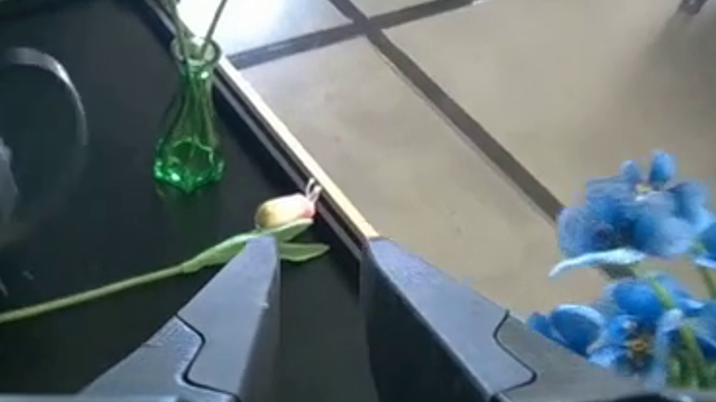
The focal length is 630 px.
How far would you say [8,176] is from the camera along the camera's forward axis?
321 mm

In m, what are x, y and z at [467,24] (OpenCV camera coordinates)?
(0.381, -0.632, 2.273)

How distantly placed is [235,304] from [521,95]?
2.118 m

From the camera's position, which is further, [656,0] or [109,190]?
[656,0]

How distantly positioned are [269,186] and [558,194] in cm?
146.1

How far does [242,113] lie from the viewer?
569 mm

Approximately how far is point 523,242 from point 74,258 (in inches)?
55.84

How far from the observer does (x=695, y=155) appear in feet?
6.951

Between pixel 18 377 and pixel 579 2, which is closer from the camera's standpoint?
pixel 18 377

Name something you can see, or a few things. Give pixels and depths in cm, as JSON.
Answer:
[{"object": "green vase", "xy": [182, 155], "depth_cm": 50.7}]

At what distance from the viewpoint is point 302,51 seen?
197.6 centimetres

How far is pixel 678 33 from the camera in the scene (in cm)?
255.3

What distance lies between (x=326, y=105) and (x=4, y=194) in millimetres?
1560

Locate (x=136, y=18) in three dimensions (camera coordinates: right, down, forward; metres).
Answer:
(-0.236, -0.195, 0.636)

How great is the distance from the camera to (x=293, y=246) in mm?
496

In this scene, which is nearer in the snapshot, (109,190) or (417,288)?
(417,288)

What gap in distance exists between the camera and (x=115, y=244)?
47.0cm

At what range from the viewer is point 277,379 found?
441 mm
